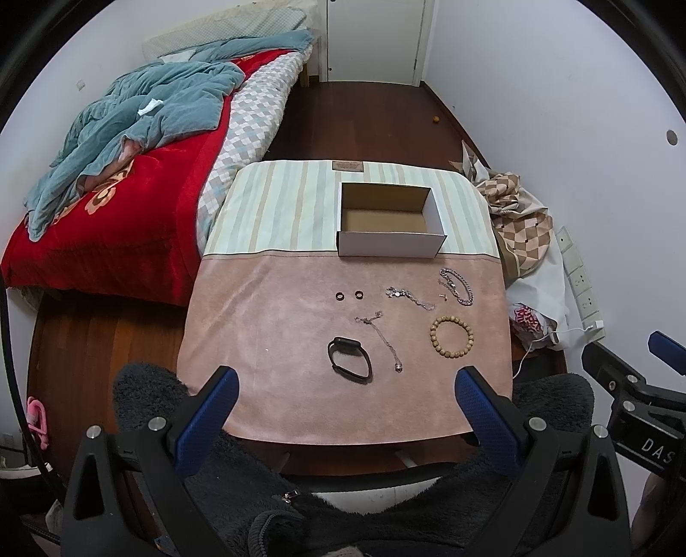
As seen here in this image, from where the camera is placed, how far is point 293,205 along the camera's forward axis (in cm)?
51.5

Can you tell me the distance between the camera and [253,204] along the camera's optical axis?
51.7cm

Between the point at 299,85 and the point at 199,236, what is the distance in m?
2.163

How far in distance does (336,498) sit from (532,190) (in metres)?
1.266

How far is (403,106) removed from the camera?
1.625m

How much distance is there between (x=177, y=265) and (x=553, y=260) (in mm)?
1202

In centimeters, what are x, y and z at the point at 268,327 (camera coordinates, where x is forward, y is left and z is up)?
(40.3, 12.2, -5.8)

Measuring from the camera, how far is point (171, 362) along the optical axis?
77.9cm

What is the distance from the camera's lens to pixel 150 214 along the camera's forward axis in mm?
448

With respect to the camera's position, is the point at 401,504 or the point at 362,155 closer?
the point at 401,504

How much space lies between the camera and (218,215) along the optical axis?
1.660 ft

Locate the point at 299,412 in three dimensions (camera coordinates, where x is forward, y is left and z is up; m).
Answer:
(0.348, 0.066, -0.176)

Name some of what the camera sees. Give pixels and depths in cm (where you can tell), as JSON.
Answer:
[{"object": "black wristband", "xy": [350, 357], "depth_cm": 38.7}, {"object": "small table", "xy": [264, 342], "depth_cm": 39.2}, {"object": "thin necklace", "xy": [383, 338]}, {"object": "bed", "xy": [128, 206], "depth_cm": 45.2}, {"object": "dark fleece sleeve", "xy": [239, 492], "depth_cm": 24.0}, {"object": "thicker silver bracelet", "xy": [456, 285]}]

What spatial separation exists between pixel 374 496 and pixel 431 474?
9.9 centimetres

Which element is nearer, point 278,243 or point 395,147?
point 278,243

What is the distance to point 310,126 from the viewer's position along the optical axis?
1.434 metres

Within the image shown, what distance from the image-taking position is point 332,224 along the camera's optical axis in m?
0.495

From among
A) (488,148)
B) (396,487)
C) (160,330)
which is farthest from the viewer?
(488,148)
